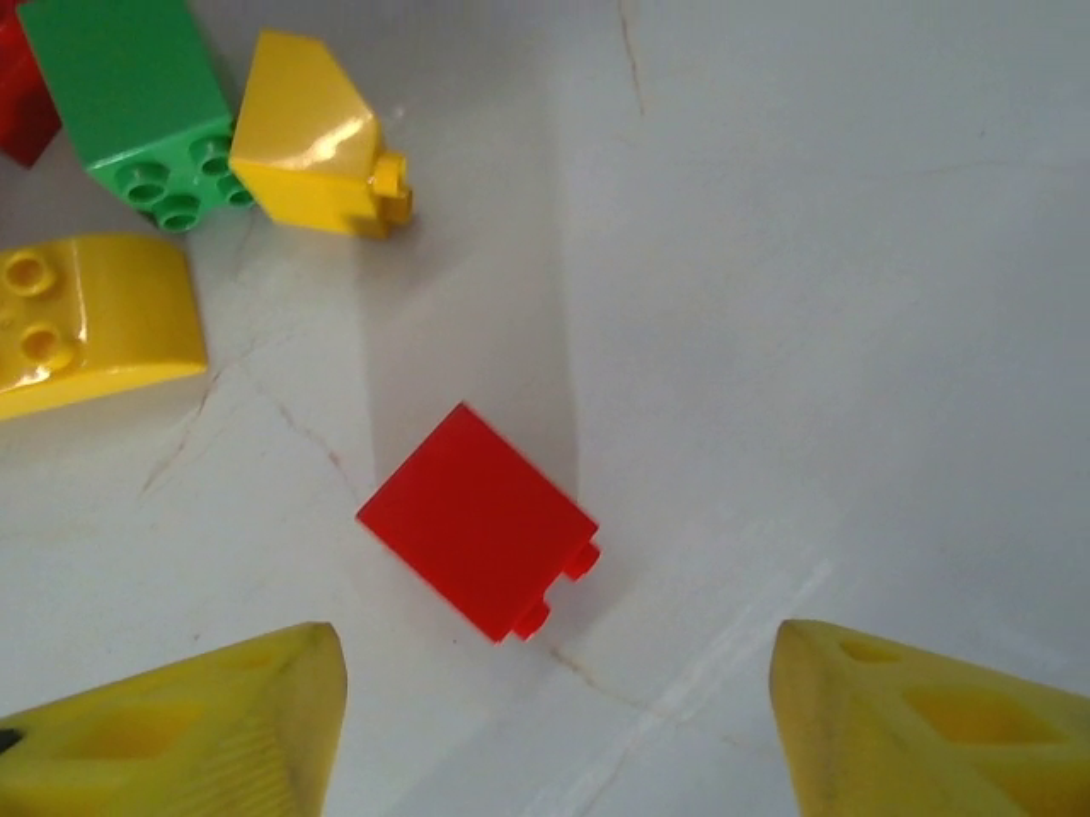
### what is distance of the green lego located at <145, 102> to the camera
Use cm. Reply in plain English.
The depth of the green lego located at <145, 102> is 13.7 cm.

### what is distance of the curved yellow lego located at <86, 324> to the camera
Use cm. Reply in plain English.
The depth of the curved yellow lego located at <86, 324> is 14.3 cm.

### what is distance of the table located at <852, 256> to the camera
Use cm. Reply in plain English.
The depth of the table located at <852, 256> is 18.2 cm.

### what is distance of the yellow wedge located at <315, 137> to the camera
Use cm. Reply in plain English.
The depth of the yellow wedge located at <315, 137> is 14.0 cm.

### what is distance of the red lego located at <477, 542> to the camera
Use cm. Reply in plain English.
The depth of the red lego located at <477, 542> is 13.5 cm.

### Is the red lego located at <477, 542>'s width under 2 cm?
no

